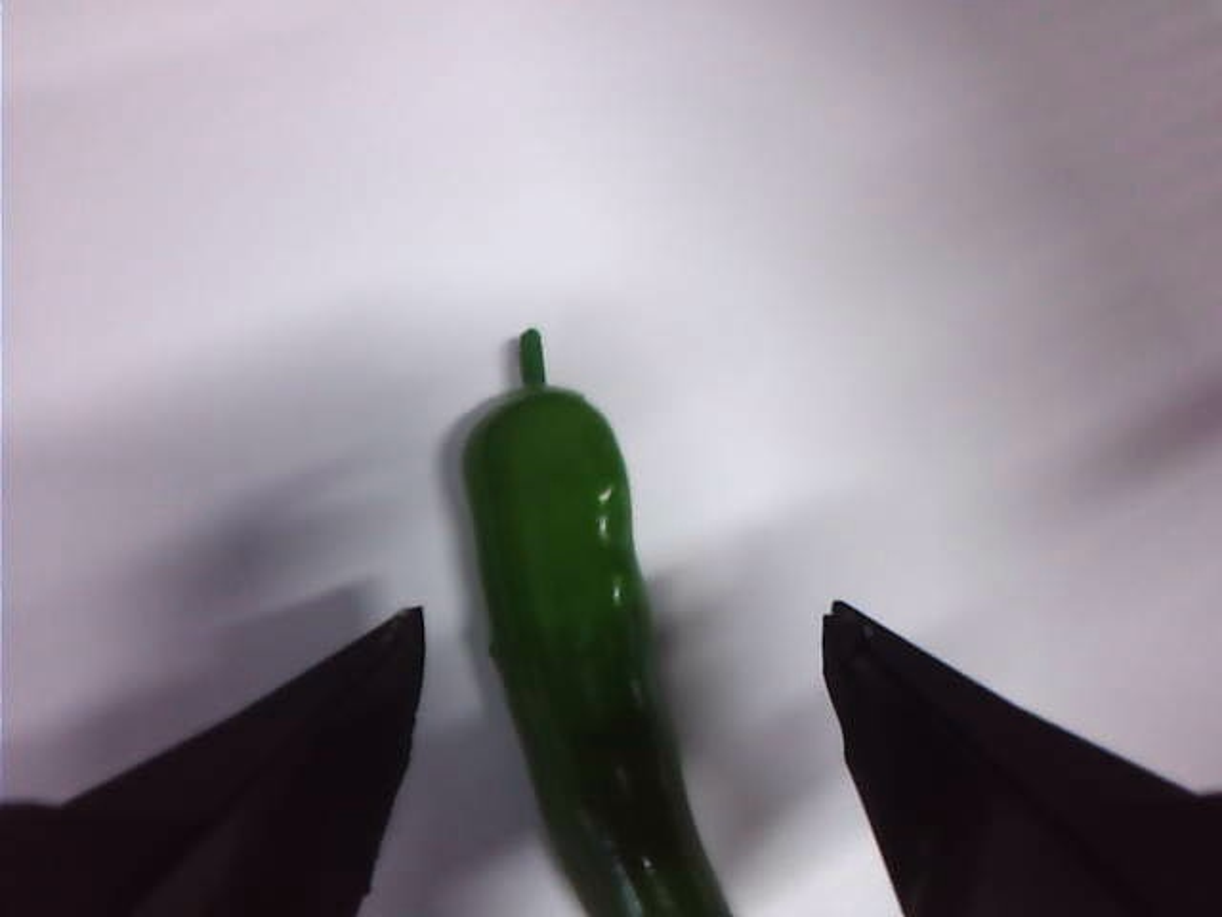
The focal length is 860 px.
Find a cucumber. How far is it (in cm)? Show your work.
Pixel: (568, 614)
Edges: (491, 655), (649, 618)
Apparent size = √((649 − 491)² + (655 − 618)²) = 162 px
Real size ≈ 3.2 cm
Distance from the camera = focal length × real size ÷ apparent size = 860 × 3.2 ÷ 162 = 17.0 cm
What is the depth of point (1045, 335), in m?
0.23
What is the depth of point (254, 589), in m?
0.18
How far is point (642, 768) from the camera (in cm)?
15.9
